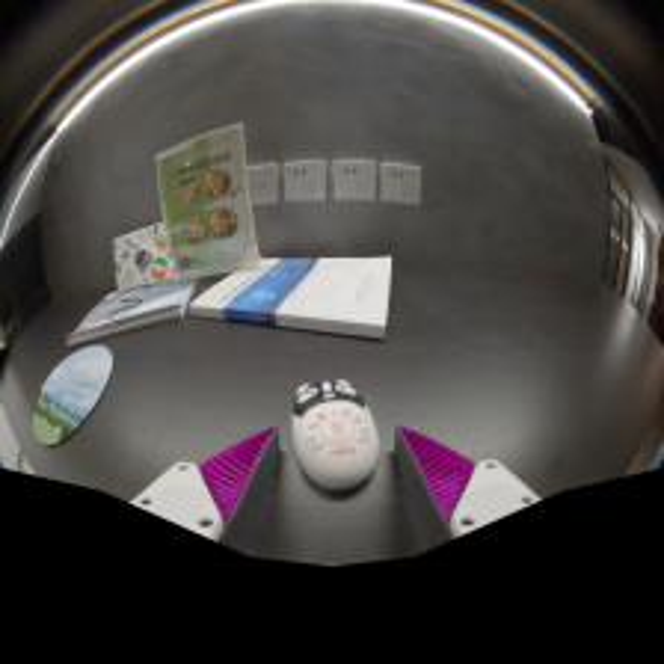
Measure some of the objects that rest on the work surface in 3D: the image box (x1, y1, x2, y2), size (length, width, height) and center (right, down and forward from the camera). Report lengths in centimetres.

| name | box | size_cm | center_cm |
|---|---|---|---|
| white computer mouse | [293, 379, 379, 489] | [9.2, 5.9, 3.4] | [0.1, 7.5, 18.5] |

